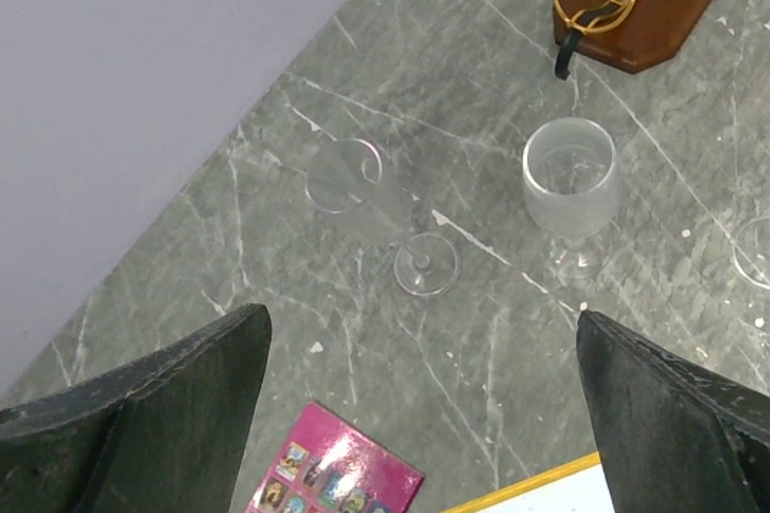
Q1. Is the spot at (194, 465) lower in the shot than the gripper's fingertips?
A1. yes

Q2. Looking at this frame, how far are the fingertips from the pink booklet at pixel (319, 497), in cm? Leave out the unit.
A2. 42.4

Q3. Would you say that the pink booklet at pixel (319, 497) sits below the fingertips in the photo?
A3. yes

